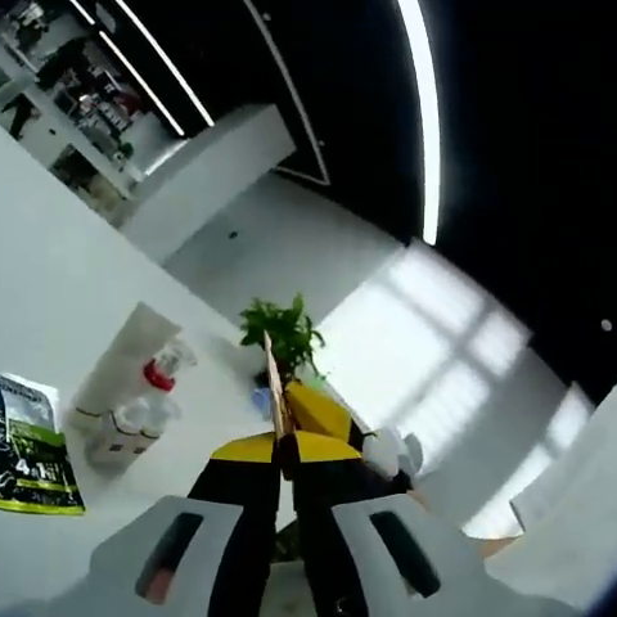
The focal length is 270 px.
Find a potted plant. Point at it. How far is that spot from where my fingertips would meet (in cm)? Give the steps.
Where the fingertips would meet: at (271, 421), depth ≈ 12.4 cm
Potted plant: at (292, 333), depth ≈ 111.6 cm
Forward = object depth - fingertip depth = 111.6 - 12.4 = 99.2 cm
Right of the fingertips ≈ 6.5 cm
Down from the fingertips ≈ 1.8 cm
Distance = sqrt(forward^2 + right^2 + down^2) = sqrt(99.2^2 + 6.5^2 + 1.8^2) = 99.4 cm
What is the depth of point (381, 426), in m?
2.05
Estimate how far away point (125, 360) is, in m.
0.24
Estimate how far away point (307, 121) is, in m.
2.32
